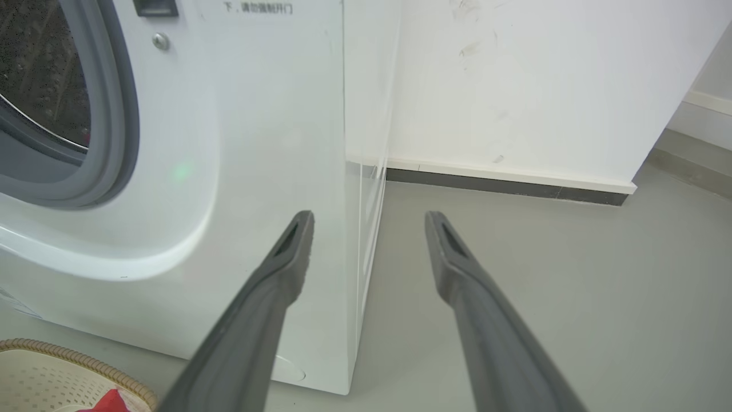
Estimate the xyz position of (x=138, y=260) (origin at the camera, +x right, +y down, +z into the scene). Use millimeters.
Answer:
(-231, 58, 280)

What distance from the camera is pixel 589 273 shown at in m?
0.59

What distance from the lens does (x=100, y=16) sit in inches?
5.63

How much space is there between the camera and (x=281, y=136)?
0.15 m

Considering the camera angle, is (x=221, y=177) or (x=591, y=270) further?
(x=591, y=270)

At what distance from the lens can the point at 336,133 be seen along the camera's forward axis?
145 millimetres

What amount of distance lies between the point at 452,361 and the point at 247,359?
0.48m

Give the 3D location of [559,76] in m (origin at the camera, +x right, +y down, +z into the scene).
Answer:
(0.445, -0.290, 0.624)

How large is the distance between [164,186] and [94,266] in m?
0.18

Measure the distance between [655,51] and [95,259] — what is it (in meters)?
1.03

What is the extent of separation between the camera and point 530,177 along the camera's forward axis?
0.76 m

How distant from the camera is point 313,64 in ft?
0.41

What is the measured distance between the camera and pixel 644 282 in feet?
1.86

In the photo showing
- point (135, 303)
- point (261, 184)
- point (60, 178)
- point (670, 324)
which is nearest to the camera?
point (261, 184)

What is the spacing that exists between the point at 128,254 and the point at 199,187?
162 mm

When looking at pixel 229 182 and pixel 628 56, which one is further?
pixel 628 56

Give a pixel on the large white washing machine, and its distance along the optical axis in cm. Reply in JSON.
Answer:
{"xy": [257, 143], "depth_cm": 15.4}

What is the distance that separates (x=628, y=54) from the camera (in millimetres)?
573
